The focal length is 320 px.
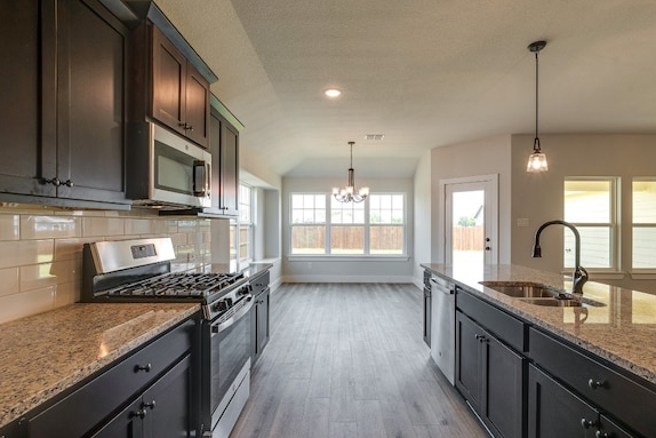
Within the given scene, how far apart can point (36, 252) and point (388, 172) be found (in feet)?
20.9

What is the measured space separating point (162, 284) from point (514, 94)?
3682 mm

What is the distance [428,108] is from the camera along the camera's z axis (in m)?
3.80

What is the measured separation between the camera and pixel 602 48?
2.48m

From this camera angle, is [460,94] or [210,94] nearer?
[210,94]

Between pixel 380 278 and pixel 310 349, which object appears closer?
pixel 310 349

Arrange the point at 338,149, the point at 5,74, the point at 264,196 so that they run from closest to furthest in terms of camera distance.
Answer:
the point at 5,74
the point at 338,149
the point at 264,196

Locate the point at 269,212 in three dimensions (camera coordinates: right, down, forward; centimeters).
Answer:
(-127, -14, 710)

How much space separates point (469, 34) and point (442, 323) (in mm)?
2210

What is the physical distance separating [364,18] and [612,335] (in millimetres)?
2179

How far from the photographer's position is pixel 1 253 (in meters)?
1.30

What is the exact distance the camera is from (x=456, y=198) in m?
5.49

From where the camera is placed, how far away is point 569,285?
2.06 metres

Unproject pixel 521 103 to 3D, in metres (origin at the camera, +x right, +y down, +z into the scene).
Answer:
(2.19, -1.30, 3.62)

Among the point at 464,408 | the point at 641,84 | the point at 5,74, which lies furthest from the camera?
the point at 641,84

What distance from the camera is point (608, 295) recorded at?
68.4 inches

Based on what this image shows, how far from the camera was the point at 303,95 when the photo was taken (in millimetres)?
3493

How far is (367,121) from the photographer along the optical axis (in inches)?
170

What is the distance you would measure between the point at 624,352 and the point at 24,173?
1.96 meters

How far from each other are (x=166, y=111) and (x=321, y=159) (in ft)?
16.8

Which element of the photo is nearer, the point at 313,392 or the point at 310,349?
the point at 313,392

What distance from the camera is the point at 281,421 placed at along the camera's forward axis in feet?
7.05

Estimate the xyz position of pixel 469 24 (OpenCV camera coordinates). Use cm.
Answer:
(96, -132, 221)
